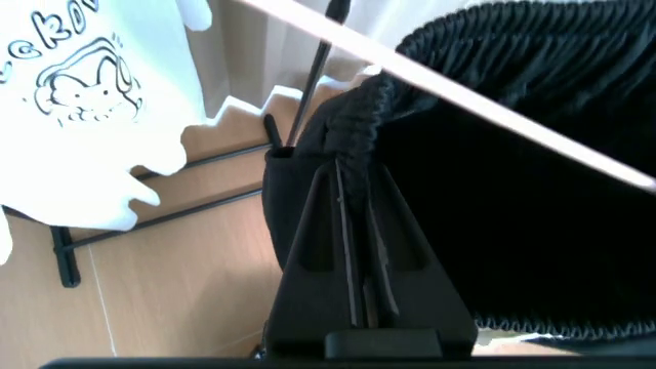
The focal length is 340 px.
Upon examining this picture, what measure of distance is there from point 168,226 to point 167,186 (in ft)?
0.460

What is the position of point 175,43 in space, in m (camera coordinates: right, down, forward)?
(-0.287, -0.260, 0.618)

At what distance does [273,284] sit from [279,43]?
0.798 metres

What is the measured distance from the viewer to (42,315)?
97.2 centimetres

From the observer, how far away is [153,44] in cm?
56.6

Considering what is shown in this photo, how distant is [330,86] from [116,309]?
1.088 meters

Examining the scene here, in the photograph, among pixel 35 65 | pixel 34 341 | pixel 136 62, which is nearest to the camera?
pixel 35 65

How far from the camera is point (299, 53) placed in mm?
1112

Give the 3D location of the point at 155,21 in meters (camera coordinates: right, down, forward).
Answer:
(-0.284, -0.264, 0.538)

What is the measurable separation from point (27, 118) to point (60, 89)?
0.071 meters

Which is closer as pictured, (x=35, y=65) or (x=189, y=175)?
(x=35, y=65)

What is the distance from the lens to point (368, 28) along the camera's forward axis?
1.075 m

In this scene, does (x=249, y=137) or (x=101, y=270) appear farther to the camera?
(x=249, y=137)

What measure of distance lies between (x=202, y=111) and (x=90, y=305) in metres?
0.702

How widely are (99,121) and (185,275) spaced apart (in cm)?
69.4

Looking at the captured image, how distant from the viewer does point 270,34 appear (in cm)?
95.4

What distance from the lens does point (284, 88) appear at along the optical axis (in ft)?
4.264

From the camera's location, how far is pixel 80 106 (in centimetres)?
49.1

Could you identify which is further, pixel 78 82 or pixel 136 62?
pixel 136 62

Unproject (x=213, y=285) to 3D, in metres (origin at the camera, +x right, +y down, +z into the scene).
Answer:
(-0.385, 0.345, 1.103)

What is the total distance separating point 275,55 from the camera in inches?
42.31

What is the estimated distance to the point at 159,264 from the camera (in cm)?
108.7

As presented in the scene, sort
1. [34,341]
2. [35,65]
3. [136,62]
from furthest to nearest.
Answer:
[34,341] → [136,62] → [35,65]
